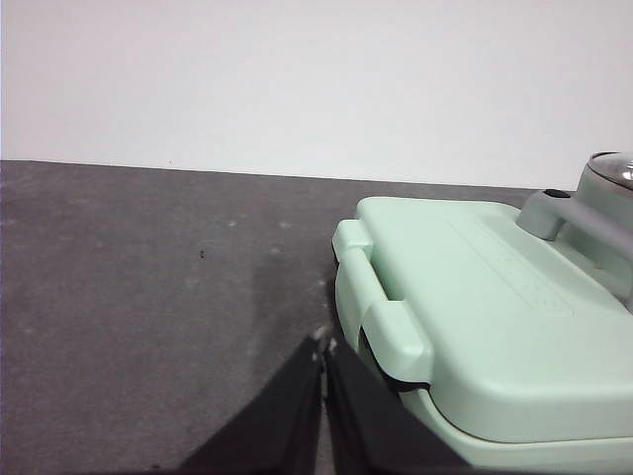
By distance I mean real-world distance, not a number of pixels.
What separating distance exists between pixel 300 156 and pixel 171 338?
44.1 centimetres

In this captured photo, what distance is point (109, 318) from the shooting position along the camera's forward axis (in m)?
0.35

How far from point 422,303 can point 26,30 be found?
633 millimetres

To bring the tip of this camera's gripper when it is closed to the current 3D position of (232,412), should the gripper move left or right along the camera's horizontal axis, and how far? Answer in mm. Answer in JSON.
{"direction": "left", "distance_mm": 58}

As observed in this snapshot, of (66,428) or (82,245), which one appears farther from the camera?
(82,245)

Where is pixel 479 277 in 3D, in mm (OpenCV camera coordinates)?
(103, 26, 299)

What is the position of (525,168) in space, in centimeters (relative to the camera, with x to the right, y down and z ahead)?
(35.5, -12.2, 79.6)

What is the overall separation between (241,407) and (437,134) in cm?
58.5

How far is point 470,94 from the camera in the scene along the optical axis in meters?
0.72

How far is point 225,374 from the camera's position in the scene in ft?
1.02

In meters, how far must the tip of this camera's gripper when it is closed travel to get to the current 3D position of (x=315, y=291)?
0.30

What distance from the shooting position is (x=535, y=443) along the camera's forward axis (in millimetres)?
223

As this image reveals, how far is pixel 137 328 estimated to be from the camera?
1.134 feet

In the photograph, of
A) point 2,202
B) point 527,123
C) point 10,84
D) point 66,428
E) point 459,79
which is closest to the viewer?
point 66,428

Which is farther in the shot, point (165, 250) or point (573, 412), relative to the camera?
point (165, 250)

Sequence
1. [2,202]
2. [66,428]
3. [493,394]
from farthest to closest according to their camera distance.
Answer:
1. [2,202]
2. [66,428]
3. [493,394]

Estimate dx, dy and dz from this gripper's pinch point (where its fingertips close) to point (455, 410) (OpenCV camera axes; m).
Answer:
(0.063, 0.054, 0.097)

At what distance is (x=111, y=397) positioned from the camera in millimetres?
284

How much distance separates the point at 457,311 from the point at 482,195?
50.2cm

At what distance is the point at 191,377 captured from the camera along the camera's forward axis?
1.004 feet

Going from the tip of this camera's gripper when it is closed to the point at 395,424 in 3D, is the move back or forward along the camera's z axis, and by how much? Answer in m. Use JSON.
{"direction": "back", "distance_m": 0.047}

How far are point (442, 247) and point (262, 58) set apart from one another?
0.45 m

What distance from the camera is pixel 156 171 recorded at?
2.197ft

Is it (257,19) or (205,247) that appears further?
(257,19)

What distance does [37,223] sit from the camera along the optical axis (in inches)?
19.01

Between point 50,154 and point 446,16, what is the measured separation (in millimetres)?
614

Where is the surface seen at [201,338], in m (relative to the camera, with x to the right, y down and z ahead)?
(-0.094, 0.077, 0.343)
